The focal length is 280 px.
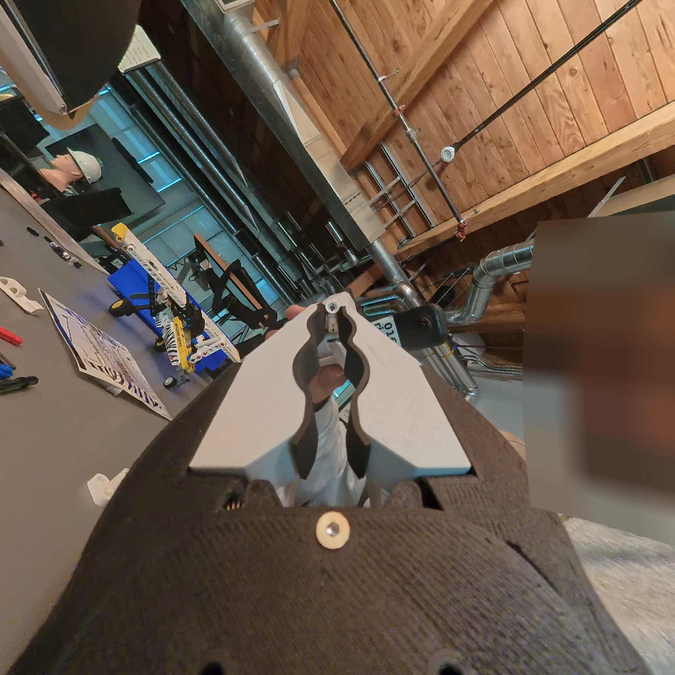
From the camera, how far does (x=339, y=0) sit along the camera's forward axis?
244.4 centimetres

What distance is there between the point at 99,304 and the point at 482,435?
1.693ft

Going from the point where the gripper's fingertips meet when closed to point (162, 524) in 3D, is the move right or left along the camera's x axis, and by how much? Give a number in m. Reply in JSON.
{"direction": "left", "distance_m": 0.034}

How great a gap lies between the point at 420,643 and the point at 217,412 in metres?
0.062

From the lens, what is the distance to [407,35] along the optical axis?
2.260 metres

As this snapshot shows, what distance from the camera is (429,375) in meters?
0.090

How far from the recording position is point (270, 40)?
2760 millimetres

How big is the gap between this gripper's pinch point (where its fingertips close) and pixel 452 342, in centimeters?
339.3

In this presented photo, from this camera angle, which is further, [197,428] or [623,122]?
[623,122]

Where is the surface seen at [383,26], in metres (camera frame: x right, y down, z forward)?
(0.376, -2.568, 2.336)

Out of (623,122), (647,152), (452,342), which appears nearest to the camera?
(647,152)

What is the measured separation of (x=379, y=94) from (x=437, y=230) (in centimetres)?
141.2

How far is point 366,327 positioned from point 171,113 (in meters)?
6.464

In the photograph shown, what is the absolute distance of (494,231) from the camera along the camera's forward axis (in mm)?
2807

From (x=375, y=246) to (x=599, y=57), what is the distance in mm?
1926

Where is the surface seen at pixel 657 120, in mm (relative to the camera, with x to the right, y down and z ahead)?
(1713, -1159, 1514)

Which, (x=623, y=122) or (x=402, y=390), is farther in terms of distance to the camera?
(x=623, y=122)

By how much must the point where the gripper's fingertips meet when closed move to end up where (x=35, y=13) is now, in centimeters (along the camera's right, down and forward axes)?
(-30.7, -31.5, 13.5)

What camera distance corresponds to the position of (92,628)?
0.130 ft

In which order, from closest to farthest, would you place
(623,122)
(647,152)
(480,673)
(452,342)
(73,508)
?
(480,673), (73,508), (647,152), (623,122), (452,342)

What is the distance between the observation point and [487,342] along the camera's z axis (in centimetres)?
378.2

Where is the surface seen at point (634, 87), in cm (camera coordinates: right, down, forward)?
(172.4, -145.5, 164.5)

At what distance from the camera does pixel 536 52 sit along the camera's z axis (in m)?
1.832

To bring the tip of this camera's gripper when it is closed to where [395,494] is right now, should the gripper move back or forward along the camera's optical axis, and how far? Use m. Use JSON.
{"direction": "back", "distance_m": 0.094}

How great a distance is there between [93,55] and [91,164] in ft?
9.365

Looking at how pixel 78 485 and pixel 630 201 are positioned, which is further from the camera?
pixel 630 201

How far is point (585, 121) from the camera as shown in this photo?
1874 millimetres
